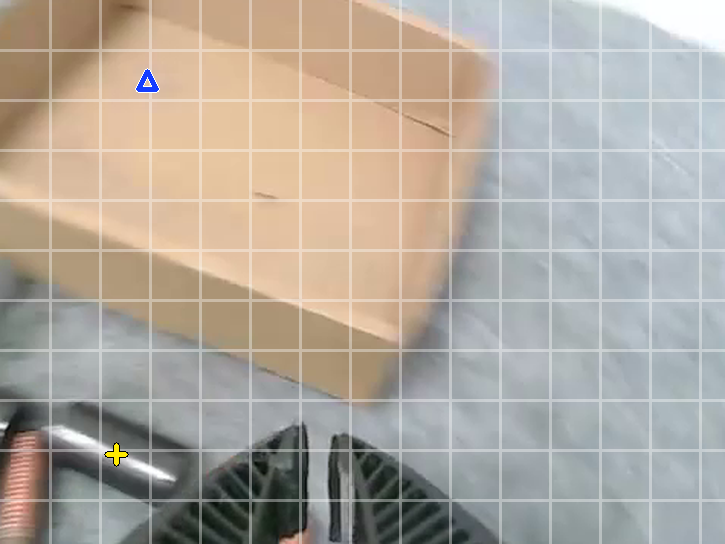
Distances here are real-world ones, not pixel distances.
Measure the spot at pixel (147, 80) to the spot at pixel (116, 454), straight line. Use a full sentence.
distance from the spot at pixel (147, 80) to the spot at pixel (116, 454) is roughly 185mm

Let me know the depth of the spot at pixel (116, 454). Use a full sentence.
The camera sees the spot at pixel (116, 454) at a depth of 185mm.

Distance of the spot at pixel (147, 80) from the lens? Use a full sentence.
Looking through the camera, the spot at pixel (147, 80) is about 310mm away.

